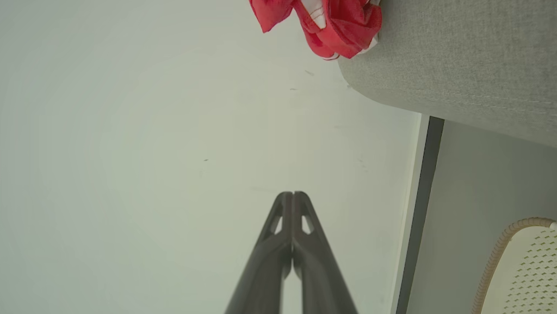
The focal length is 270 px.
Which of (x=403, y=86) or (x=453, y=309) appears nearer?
(x=403, y=86)

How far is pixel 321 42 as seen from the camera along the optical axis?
10.86 inches

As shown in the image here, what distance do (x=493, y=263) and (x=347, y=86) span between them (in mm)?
443

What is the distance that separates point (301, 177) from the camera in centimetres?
67.0

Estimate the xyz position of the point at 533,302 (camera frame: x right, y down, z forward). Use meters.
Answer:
(0.422, 0.236, 0.358)

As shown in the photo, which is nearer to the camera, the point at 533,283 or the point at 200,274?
the point at 533,283

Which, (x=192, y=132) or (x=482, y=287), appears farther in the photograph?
(x=192, y=132)

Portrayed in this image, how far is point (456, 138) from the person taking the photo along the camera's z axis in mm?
601

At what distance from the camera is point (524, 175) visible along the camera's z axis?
1.401 feet

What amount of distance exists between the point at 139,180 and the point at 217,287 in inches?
14.84

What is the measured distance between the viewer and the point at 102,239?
688 mm

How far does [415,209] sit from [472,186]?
184 mm

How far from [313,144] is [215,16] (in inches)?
12.92

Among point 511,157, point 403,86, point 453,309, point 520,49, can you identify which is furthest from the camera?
point 453,309

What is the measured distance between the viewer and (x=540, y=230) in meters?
0.296

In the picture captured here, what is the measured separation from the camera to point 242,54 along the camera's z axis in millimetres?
584

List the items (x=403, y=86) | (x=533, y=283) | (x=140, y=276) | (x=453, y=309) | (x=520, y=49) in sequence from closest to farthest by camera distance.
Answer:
1. (x=520, y=49)
2. (x=403, y=86)
3. (x=533, y=283)
4. (x=453, y=309)
5. (x=140, y=276)

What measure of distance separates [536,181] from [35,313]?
1285 mm

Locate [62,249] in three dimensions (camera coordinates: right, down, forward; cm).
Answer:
(-56.3, 23.9, 68.9)

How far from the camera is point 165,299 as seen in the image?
0.760m

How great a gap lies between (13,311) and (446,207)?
1255 millimetres

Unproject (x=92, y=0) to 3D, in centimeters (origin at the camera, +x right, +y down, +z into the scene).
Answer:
(-34.4, -28.8, 54.2)

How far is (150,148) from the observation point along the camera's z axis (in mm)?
632
